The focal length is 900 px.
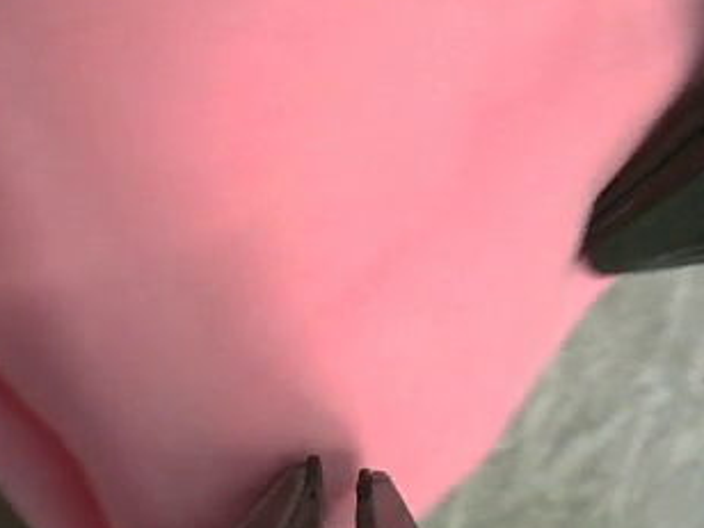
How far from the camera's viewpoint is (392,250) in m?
0.172

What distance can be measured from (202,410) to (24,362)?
0.103 ft

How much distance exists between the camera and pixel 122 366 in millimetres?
136

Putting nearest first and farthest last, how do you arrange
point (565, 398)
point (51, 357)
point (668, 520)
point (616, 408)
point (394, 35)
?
point (51, 357)
point (394, 35)
point (565, 398)
point (616, 408)
point (668, 520)

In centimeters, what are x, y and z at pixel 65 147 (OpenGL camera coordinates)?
(-3.9, 1.6, -12.6)

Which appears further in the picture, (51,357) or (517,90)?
(517,90)

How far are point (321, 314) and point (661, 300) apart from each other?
17.3cm

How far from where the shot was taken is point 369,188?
0.541 feet

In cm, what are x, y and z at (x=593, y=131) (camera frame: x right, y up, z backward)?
(5.2, 2.8, -19.7)

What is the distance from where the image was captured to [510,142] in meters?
0.186

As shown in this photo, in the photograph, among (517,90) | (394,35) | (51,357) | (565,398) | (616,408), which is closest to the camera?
(51,357)

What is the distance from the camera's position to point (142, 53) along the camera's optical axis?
131 mm

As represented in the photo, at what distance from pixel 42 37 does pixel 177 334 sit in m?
0.047

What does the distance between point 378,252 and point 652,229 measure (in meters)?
0.064

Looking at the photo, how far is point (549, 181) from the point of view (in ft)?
0.641

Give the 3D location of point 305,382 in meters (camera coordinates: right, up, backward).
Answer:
(-0.008, -0.022, -0.162)

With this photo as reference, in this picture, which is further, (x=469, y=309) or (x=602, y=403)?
(x=602, y=403)

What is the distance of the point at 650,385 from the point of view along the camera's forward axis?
1.005ft

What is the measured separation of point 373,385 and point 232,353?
0.036 metres

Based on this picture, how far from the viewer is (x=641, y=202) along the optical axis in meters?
0.191

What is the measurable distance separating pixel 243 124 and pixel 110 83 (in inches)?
0.90

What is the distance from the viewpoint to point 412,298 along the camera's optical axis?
178 millimetres

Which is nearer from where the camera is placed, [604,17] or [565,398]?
[604,17]
